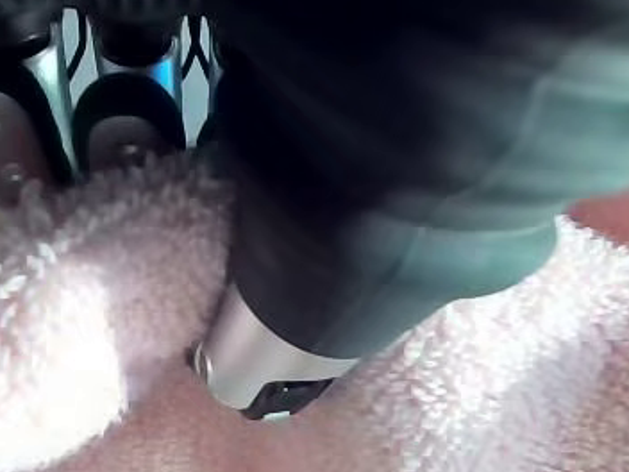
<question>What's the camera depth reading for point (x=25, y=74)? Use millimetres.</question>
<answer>In camera coordinates, point (x=25, y=74) has a depth of 90 mm.</answer>
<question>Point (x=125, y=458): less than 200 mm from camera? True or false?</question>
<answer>True.</answer>
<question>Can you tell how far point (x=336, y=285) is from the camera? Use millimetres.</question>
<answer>The camera sees point (x=336, y=285) at a depth of 79 mm.</answer>
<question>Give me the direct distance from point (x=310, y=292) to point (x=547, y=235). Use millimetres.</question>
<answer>The straight-line distance between point (x=310, y=292) and point (x=547, y=235) is 36 mm.</answer>
